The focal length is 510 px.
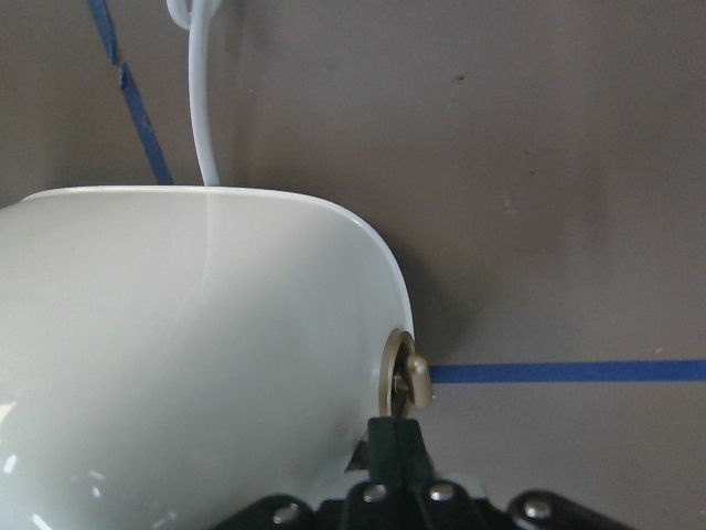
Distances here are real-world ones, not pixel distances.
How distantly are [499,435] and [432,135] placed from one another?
14.6cm

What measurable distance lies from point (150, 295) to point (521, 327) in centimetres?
15.1

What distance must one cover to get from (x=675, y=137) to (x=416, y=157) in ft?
0.30

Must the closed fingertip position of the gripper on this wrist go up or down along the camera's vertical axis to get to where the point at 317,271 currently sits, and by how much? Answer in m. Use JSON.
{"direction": "up", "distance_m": 0.056}

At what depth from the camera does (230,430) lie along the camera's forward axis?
0.13 metres

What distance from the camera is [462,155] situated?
0.20 m

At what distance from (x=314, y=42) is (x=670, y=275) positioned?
0.16m

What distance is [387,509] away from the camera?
4.25 inches

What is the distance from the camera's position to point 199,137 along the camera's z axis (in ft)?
0.75

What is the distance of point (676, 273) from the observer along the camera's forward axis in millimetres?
190

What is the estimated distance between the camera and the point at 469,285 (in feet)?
0.73

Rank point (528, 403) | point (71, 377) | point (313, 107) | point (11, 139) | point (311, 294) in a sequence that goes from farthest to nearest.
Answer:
1. point (11, 139)
2. point (528, 403)
3. point (313, 107)
4. point (311, 294)
5. point (71, 377)

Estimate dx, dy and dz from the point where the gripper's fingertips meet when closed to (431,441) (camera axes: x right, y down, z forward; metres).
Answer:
(0.028, 0.033, 0.103)

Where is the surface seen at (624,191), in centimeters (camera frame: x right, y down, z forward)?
(9.7, -2.7, 18.5)

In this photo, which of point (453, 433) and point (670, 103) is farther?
point (453, 433)

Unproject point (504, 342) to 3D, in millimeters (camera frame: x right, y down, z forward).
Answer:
(66, 34, 227)

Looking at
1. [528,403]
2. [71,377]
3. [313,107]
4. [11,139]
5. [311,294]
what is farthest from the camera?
[11,139]

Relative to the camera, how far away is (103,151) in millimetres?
264

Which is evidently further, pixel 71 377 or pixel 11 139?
pixel 11 139

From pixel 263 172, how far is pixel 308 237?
68mm

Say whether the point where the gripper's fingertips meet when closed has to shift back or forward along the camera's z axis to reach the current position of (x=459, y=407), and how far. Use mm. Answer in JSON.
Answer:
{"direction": "forward", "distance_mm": 90}

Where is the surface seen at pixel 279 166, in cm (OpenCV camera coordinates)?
(-3.4, -4.4, 23.0)

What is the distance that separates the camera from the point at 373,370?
0.18 m

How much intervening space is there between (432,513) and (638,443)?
6.36 inches

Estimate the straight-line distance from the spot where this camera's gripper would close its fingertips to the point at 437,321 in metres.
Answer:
0.09

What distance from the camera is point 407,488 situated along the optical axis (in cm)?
12.1

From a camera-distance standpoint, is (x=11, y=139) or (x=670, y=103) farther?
(x=11, y=139)
